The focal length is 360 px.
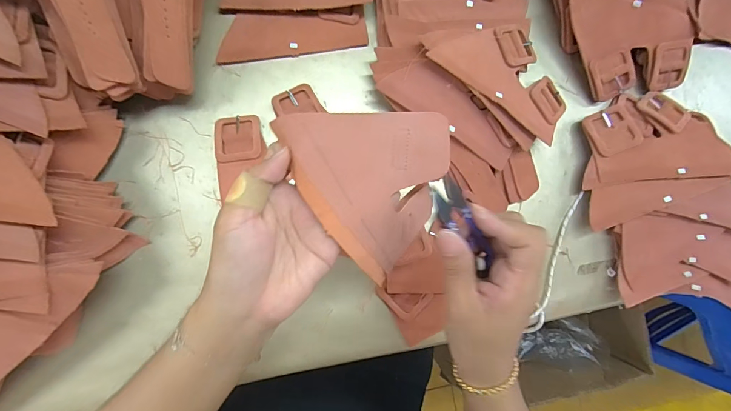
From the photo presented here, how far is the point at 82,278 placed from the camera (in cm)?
30.4

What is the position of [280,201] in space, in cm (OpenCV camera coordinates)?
(-5.8, -0.3, 24.5)

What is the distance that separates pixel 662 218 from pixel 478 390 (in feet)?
0.976

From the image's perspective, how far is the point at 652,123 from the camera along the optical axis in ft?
1.320

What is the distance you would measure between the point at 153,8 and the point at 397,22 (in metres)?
0.225

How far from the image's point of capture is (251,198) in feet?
0.735

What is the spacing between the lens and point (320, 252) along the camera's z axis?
0.246 m

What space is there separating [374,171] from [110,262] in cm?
28.5

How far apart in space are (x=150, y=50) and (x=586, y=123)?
0.447m

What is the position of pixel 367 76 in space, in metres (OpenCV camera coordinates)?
(0.002, -0.143, 0.401)

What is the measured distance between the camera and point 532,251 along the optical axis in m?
0.217

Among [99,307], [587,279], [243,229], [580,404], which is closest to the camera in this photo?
[243,229]

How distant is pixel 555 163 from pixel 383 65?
22.7 centimetres

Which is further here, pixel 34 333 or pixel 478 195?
pixel 478 195

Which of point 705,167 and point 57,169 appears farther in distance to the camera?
point 705,167

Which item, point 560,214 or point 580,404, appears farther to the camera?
point 580,404

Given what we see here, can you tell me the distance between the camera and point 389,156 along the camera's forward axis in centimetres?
23.6

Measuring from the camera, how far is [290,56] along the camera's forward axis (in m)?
0.397

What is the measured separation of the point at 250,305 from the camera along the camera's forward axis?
22.7 centimetres

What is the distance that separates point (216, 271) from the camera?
0.721ft

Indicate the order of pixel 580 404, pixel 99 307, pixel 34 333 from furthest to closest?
pixel 580 404 → pixel 99 307 → pixel 34 333

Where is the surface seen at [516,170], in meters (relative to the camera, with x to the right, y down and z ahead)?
(0.167, -0.039, 0.403)

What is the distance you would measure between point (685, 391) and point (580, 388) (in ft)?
2.745
